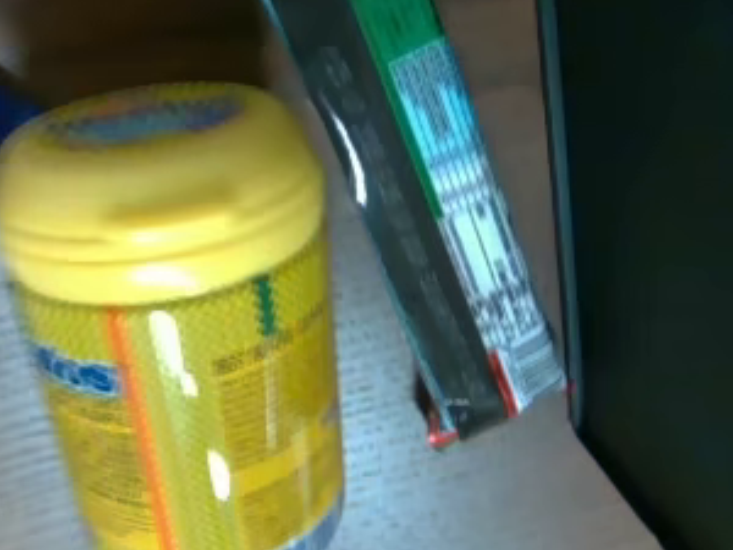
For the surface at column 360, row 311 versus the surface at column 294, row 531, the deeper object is the surface at column 360, row 311.
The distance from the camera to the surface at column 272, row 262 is 12.2 cm.
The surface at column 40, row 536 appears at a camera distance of 19.7 cm.
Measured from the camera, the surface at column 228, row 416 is 12.7 cm away.
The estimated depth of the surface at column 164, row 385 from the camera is 12.1 cm.
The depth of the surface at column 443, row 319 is 17.2 cm.
